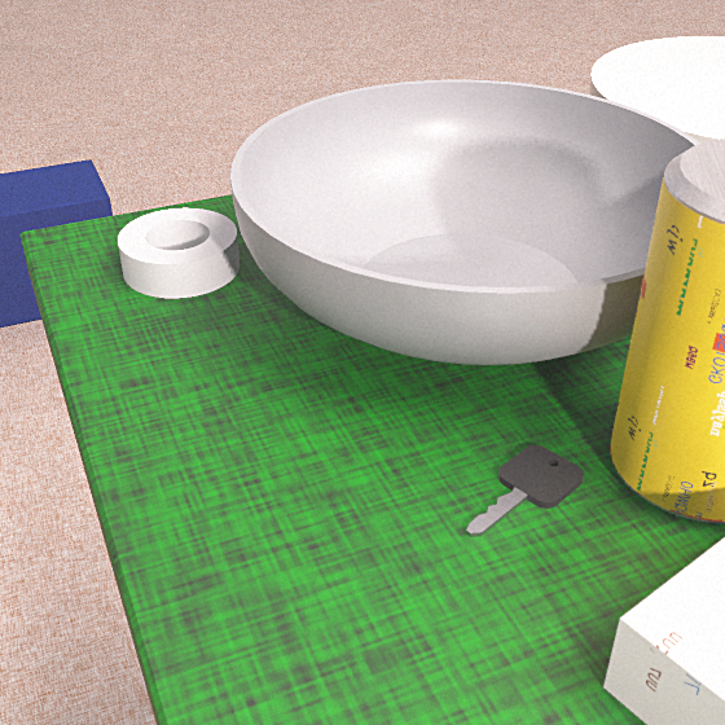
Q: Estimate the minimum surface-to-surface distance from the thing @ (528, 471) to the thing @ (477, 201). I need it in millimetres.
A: about 33 millimeters
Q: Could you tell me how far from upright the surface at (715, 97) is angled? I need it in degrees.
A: about 37°
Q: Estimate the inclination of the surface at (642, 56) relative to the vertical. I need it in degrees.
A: about 4°
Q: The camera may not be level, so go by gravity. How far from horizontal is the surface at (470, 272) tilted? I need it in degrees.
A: about 0°
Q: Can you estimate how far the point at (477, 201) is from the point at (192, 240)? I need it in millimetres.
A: about 153 millimeters
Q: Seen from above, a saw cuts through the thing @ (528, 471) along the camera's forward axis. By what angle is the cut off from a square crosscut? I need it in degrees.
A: about 45°
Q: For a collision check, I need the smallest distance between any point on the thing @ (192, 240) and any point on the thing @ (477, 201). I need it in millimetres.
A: about 23 millimeters
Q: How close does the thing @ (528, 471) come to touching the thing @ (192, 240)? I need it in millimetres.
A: about 182 millimeters
